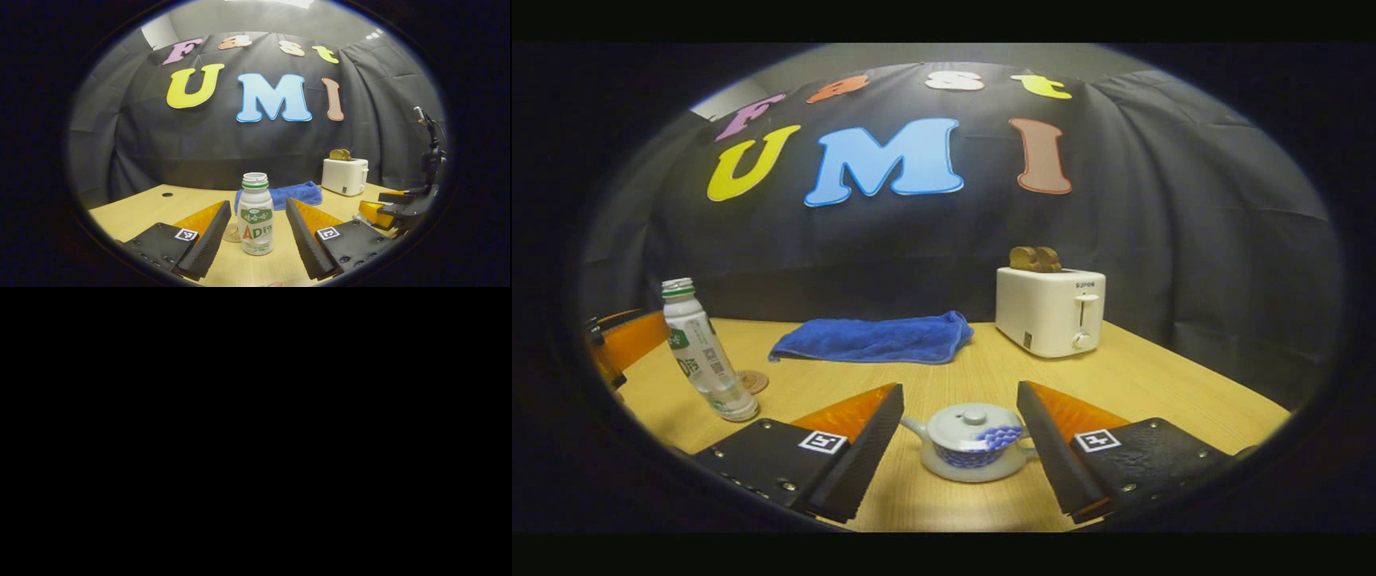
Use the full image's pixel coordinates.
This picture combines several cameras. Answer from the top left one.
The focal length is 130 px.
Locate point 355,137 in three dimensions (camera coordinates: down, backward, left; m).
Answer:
(-0.062, -0.638, -0.641)

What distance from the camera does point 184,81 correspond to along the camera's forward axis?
57.3 cm

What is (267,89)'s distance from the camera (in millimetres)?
601

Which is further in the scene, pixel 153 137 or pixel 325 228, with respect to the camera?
pixel 153 137

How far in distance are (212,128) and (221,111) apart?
10.5cm

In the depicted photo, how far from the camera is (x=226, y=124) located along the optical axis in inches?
23.38

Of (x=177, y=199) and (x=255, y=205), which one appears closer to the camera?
(x=255, y=205)

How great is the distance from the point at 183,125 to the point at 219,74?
1.233 feet

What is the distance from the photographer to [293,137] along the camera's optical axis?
24.10 inches

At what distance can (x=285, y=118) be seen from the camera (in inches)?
23.78

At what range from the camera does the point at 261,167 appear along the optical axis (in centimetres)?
60.1

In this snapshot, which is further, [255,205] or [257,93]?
[257,93]

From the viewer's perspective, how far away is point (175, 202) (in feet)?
1.38

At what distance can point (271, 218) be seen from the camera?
17.3 centimetres

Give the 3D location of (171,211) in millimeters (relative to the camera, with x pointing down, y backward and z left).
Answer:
(273, -336, 308)

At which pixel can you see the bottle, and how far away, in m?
(255, 215), 0.162 m

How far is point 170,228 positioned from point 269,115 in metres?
0.60

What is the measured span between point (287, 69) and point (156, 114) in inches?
33.15
